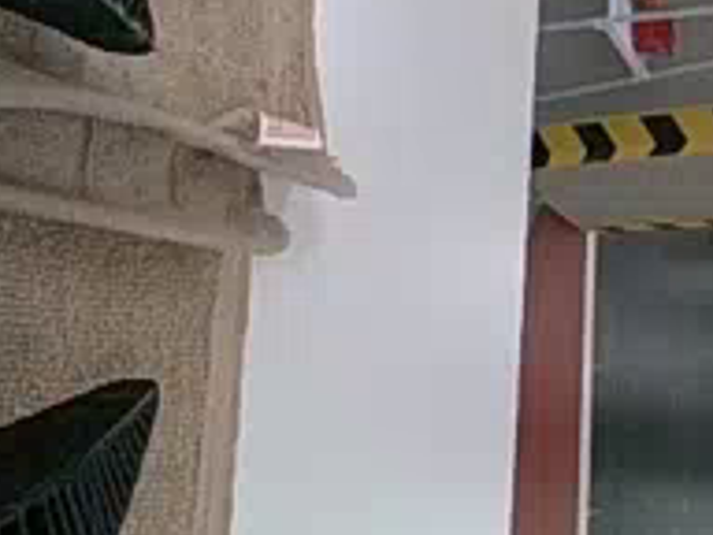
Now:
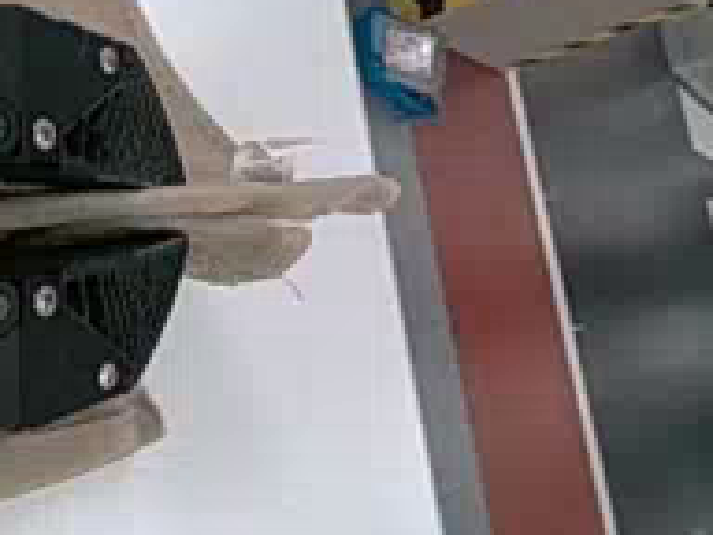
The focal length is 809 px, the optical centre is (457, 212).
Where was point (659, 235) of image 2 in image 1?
[694, 419]
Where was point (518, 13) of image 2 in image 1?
[619, 187]
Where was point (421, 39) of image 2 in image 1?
hidden
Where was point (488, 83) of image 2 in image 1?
[569, 240]
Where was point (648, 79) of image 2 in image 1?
out of view
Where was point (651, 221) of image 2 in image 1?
[690, 406]
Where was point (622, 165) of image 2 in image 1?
[674, 342]
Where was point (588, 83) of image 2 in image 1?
[660, 253]
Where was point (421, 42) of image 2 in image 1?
hidden
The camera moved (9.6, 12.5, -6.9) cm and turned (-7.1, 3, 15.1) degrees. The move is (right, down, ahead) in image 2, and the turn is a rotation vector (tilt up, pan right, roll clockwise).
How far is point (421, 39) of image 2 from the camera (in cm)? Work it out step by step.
Match in image 1: hidden, so can't triangulate
Estimated depth ≈ 220.6 cm
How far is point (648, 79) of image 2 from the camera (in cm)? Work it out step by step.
Match in image 1: out of view, so can't triangulate
Estimated depth ≈ 576.5 cm
